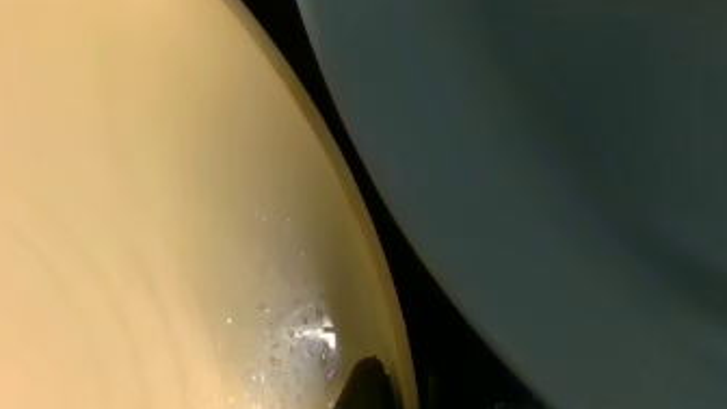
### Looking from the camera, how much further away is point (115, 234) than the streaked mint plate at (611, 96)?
0.8 in.

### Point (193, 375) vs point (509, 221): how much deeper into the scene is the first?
1.0 in.

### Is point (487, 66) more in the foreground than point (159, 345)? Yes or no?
Yes.

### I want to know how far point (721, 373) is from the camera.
3.4 in.

